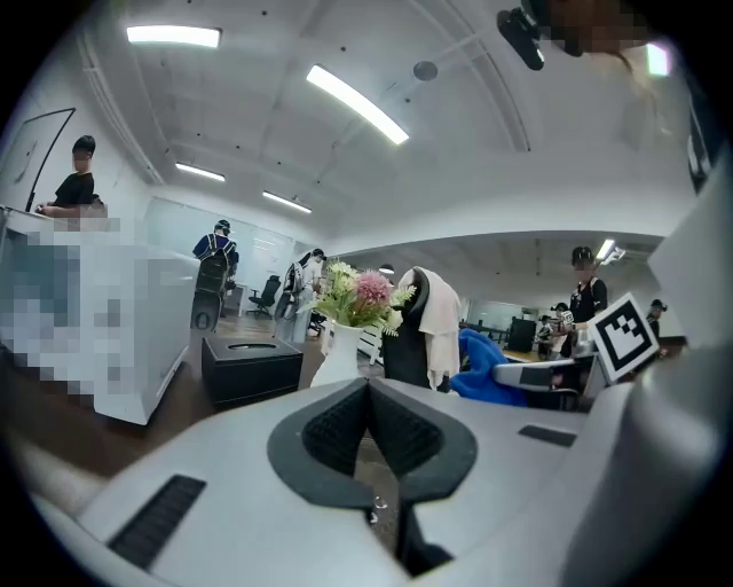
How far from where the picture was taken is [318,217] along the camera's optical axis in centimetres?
536.1

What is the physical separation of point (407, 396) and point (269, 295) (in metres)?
5.114

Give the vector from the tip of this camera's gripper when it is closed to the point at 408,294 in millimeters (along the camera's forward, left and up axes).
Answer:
(225, -77, 51)

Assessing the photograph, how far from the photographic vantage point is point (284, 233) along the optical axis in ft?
15.866

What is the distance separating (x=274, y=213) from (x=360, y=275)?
18.305ft

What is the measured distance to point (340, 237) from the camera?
16.766ft

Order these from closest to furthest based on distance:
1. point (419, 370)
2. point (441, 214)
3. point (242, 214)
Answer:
point (419, 370), point (441, 214), point (242, 214)

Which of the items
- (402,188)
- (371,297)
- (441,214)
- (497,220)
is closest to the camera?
(371,297)

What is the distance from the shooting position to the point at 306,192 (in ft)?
15.050

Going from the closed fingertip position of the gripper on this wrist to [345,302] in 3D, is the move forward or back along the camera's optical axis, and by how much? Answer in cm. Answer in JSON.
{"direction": "forward", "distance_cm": 20.2}

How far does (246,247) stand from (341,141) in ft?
11.910

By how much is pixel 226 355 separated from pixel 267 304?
15.718 feet

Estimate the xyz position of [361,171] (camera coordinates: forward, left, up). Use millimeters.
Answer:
(3378, 86, 2702)

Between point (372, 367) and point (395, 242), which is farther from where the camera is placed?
point (395, 242)

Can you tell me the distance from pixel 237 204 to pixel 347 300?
560.9 cm

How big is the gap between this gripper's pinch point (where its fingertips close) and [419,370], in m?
0.482

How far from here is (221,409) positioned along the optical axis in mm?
226

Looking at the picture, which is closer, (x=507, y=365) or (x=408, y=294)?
(x=507, y=365)

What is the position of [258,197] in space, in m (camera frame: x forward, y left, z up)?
(4.193, 3.109, 2.775)

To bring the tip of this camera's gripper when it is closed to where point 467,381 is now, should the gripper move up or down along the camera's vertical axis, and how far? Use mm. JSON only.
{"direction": "down", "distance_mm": 66}

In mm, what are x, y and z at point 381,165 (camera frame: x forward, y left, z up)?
(3070, -342, 2613)

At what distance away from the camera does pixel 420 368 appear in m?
0.524

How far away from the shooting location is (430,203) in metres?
2.759

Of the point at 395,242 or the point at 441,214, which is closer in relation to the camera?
the point at 441,214

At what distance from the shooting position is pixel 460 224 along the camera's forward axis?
7.471 ft

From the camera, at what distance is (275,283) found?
14.972 ft

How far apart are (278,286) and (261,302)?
2.151 ft
